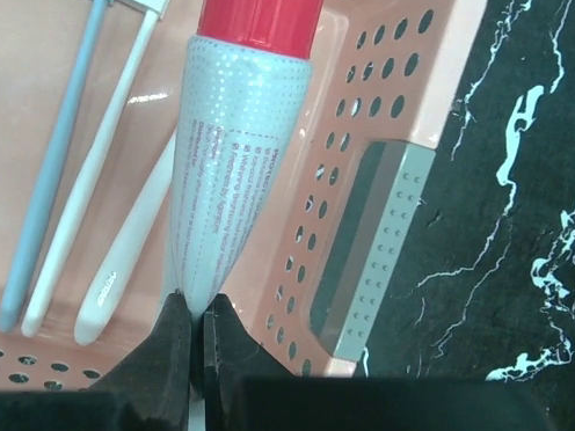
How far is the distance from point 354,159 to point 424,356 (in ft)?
0.468

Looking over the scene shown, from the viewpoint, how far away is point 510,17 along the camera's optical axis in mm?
269

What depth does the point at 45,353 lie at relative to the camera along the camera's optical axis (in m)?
0.215

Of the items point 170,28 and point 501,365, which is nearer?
point 170,28

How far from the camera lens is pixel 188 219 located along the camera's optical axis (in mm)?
119

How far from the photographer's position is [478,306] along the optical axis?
297mm

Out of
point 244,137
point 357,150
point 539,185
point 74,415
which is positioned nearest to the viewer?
point 74,415

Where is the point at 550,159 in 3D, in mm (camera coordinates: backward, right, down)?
(-291, 137, -29)

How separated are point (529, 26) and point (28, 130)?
0.247 m

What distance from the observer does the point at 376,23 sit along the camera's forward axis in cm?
21.5

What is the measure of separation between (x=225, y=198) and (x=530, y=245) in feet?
0.766

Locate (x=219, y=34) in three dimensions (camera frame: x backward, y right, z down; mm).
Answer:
(-110, -15, -39)

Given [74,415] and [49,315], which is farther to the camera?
[49,315]

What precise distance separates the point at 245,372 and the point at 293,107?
62 millimetres

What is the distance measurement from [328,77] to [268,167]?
0.453 feet

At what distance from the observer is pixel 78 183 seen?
21.5 cm

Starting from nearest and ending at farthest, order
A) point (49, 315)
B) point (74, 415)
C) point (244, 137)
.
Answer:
point (74, 415)
point (244, 137)
point (49, 315)

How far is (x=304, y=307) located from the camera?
21.3cm

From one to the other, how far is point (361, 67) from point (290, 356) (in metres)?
0.124

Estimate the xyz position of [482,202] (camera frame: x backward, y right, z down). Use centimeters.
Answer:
(-28.5, 10.1, -0.7)

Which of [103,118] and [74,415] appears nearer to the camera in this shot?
[74,415]

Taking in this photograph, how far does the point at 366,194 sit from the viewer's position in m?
0.191

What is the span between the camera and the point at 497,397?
0.116ft
